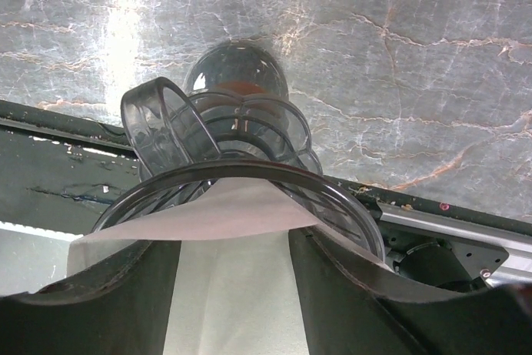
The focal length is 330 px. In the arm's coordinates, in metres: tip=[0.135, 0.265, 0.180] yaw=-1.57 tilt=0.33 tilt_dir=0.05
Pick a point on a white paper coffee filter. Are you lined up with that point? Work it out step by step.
White paper coffee filter: pixel (237, 269)
Spot straight below the gripper: (233, 224)
Offset right in the picture: about 0.001 m
Offset up in the picture: about -0.011 m
Picture right, in the arm's axes = (cos(yaw), sin(yaw)) = (cos(-1.57), sin(-1.57)) = (0.001, -1.000)
Picture up, in the arm's axes = (-sin(yaw), cos(yaw)) = (1.000, 0.001)
Move = offset right * picture right + offset up * picture up = 0.001 * (0.001, -1.000) + (-0.011) * (1.000, 0.001) = (-0.011, -0.001) m
Goal = tip + move = (0.135, 0.265) + (-0.011, -0.001) = (0.124, 0.264) m
Length of the move = sqrt((-0.011)^2 + (-0.001)^2) = 0.011 m
Lined up (within 0.02 m)? 0.011 < 0.02, so yes
